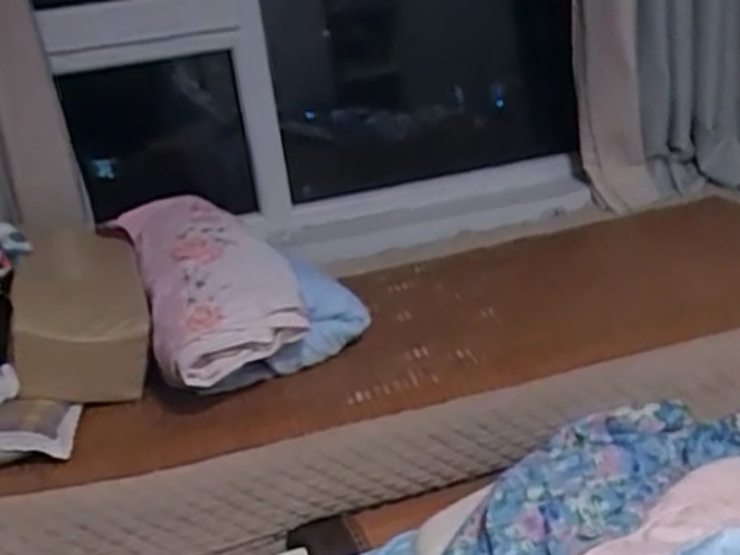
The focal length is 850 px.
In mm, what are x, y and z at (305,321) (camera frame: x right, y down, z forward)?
(-102, 70, 1354)

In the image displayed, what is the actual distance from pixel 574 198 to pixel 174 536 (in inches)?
50.20

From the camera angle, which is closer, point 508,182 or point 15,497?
point 15,497

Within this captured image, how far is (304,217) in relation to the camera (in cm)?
202.8

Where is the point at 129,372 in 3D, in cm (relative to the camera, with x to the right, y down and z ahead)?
(-38.9, 15.3, 138.1)

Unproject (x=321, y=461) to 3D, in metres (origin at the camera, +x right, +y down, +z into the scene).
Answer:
(-0.072, 0.276, 1.275)

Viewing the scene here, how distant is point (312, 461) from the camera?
4.185ft

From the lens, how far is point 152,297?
4.627ft

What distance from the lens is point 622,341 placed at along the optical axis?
1.376m

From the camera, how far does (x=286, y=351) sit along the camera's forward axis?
136.8cm

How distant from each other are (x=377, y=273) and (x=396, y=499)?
0.538m

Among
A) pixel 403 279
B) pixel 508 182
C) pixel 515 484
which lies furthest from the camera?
pixel 508 182

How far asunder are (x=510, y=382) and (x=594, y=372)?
5.75 inches

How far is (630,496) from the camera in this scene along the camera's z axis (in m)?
1.135

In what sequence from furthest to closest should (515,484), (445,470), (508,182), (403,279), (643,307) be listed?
(508,182) > (403,279) > (643,307) > (445,470) > (515,484)

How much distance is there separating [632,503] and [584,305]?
1.580 ft

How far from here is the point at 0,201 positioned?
5.497ft

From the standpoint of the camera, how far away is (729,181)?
6.874 ft

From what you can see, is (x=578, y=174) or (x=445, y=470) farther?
(x=578, y=174)

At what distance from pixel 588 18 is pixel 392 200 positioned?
602 millimetres

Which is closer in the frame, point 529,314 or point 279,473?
point 279,473

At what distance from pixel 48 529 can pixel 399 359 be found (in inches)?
23.92

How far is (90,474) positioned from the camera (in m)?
1.237
